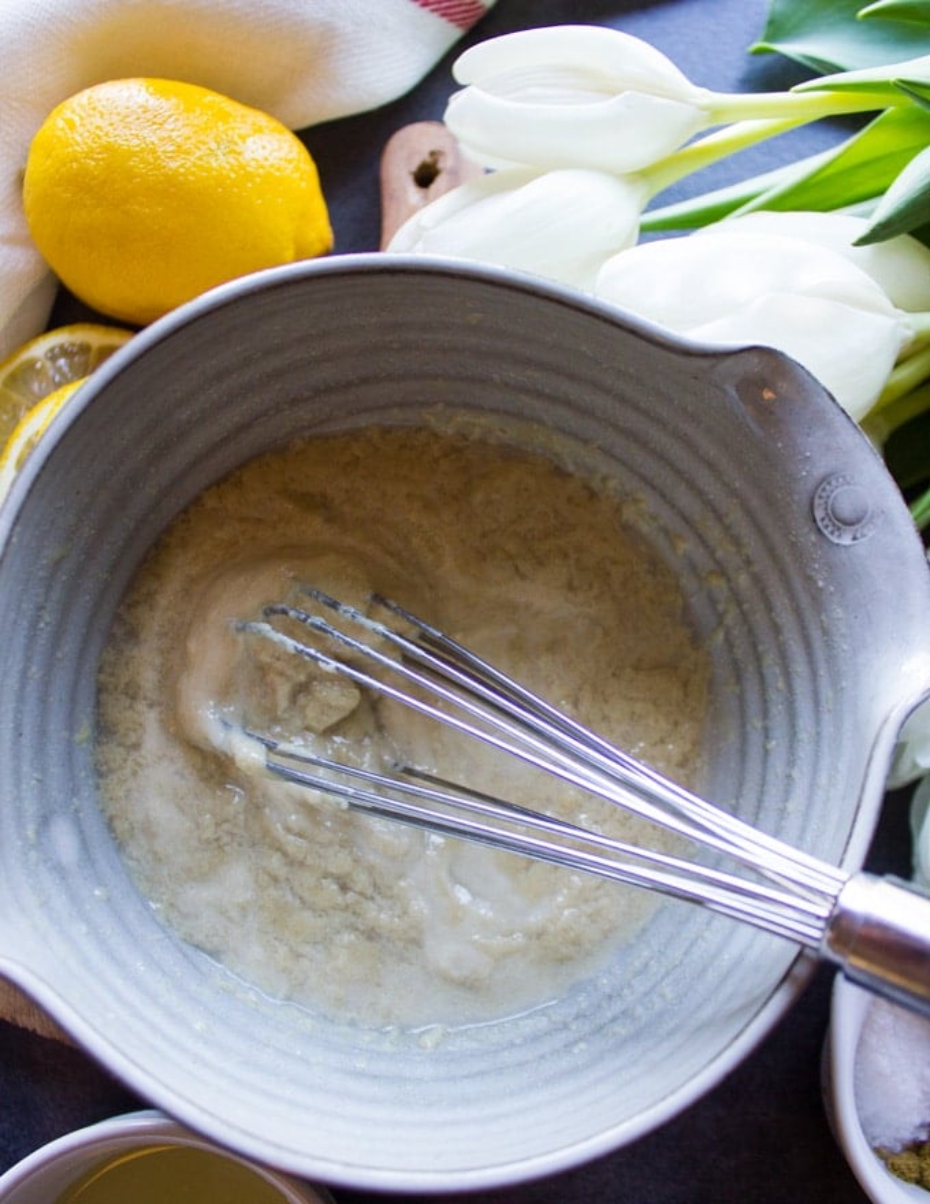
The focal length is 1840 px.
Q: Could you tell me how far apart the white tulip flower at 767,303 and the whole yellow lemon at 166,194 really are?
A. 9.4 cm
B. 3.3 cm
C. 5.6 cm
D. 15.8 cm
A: D.
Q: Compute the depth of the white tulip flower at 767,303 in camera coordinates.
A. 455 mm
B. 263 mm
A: A.
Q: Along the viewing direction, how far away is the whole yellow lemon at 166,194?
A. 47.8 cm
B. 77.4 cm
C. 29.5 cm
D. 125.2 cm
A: A.
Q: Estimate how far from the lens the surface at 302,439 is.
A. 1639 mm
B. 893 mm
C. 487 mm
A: C.
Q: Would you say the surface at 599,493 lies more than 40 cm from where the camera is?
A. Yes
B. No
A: A.
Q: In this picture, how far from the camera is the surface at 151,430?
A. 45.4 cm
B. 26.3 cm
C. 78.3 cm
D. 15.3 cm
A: A.
